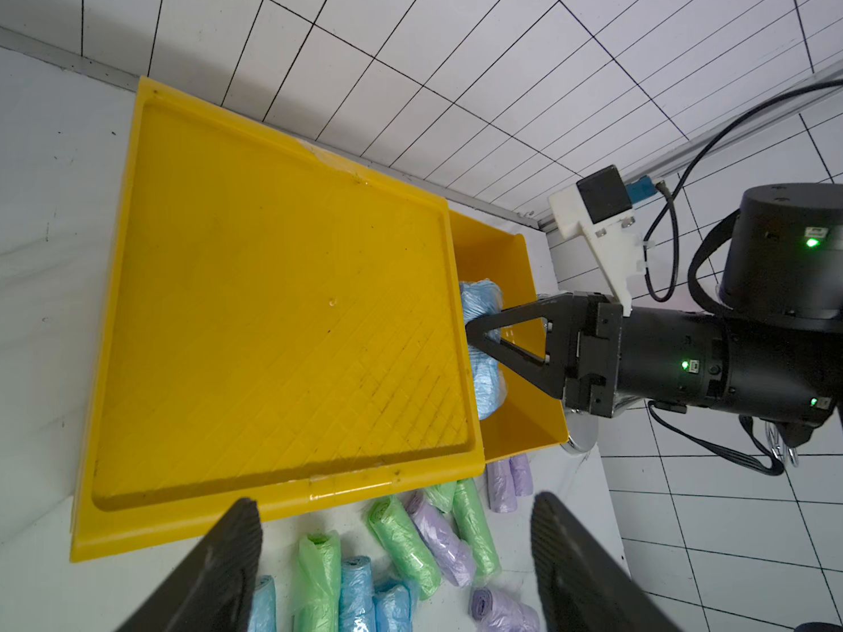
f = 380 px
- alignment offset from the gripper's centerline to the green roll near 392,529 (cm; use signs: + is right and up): 0.8, -30.1
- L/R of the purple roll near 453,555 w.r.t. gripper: right
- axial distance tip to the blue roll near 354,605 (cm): 13.1
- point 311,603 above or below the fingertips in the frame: below
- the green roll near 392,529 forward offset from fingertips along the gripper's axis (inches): 7.5
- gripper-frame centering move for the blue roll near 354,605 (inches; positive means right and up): -1.1, -12.3
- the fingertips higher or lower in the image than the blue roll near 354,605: higher
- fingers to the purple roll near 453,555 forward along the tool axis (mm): 201
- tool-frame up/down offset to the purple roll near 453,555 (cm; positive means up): -36.0
